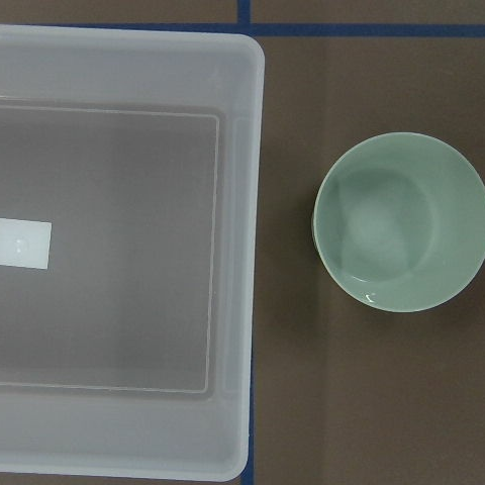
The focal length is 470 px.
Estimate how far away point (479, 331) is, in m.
0.354
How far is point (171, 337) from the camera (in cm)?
35.0
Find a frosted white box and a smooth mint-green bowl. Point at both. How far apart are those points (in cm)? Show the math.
Frosted white box: pixel (101, 363), depth ≈ 35.0 cm
Smooth mint-green bowl: pixel (402, 216), depth ≈ 35.5 cm
Offset across the image ≈ 25.1 cm
Depth offset = 35.5 − 35.0 = 0.5 cm
Straight-line distance = √(offset across the image² + depth offset²) = √(25.1² + 0.5²) = 25.1 cm
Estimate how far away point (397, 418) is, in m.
0.351
